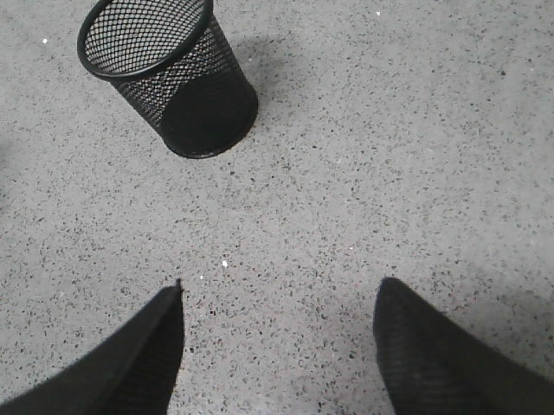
The camera sees the surface at (296, 321) at a depth of 249 millimeters.
The distance between the lens and the surface at (224, 332) is 258 millimeters.
The straight-line distance between the surface at (212, 79) and the surface at (296, 321) is 157 millimeters.
